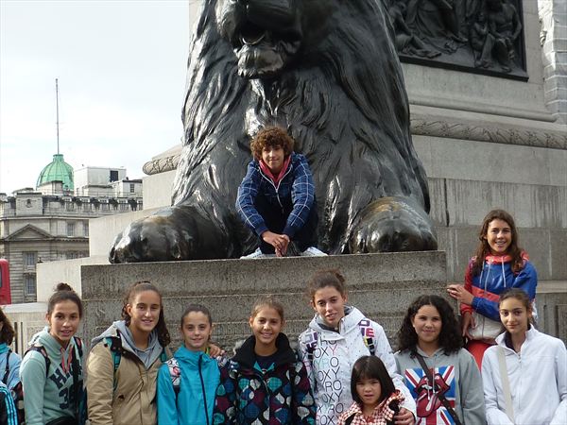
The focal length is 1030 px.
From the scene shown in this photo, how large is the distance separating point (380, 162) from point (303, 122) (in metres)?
0.48

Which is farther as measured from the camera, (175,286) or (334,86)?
(334,86)

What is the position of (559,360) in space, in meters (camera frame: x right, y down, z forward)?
(1.12, 0.60, 4.17)

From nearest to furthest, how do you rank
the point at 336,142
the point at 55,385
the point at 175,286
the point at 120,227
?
the point at 55,385, the point at 175,286, the point at 336,142, the point at 120,227

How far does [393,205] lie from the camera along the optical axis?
5.27 meters

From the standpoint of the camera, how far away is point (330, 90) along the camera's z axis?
5.79 metres

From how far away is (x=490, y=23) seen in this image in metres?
11.2

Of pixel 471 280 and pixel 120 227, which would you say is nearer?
pixel 471 280

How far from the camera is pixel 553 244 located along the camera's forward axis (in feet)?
31.8

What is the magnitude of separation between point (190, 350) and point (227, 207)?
5.65 ft

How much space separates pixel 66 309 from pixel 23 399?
38 centimetres

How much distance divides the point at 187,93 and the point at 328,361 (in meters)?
2.53

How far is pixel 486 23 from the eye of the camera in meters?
11.1

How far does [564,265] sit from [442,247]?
5.75 ft

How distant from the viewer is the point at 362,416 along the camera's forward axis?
3896mm

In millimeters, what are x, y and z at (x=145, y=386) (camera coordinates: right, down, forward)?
(-536, 675, 4004)

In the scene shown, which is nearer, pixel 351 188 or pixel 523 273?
pixel 523 273

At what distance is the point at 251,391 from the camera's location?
396 centimetres

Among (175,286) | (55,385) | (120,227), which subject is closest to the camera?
(55,385)

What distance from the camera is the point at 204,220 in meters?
5.61

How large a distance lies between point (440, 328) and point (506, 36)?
769 centimetres

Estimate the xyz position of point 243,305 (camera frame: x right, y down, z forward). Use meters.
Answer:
(-0.18, 0.42, 4.72)

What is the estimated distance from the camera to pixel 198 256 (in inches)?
215
